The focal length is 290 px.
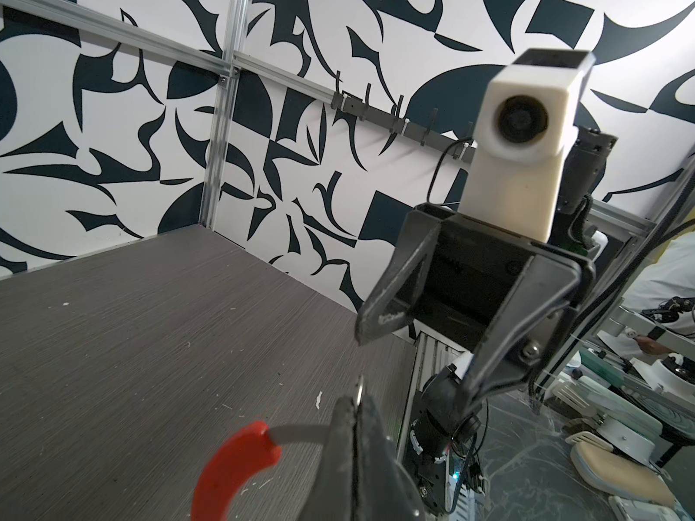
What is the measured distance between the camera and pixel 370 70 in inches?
25.92

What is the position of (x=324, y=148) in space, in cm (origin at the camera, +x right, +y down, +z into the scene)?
(-5.9, -27.3, 74.8)

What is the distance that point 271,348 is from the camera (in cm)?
58.0

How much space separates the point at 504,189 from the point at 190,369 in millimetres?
517

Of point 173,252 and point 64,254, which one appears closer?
point 64,254

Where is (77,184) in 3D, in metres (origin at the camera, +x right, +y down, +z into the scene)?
(-0.531, -0.140, 0.577)

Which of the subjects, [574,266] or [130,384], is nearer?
[574,266]

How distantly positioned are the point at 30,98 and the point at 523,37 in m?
0.88

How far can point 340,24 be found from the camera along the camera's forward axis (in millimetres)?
652

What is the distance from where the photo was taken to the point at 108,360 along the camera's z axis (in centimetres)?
45.6

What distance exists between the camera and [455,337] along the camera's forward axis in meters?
0.18

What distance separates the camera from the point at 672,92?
50.0 cm

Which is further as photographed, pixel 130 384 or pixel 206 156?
pixel 206 156

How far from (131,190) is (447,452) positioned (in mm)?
829

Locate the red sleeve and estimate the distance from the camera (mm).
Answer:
(232, 459), 114 mm

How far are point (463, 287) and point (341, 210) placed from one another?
0.63m

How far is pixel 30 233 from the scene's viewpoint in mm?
544

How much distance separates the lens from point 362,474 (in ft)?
0.22
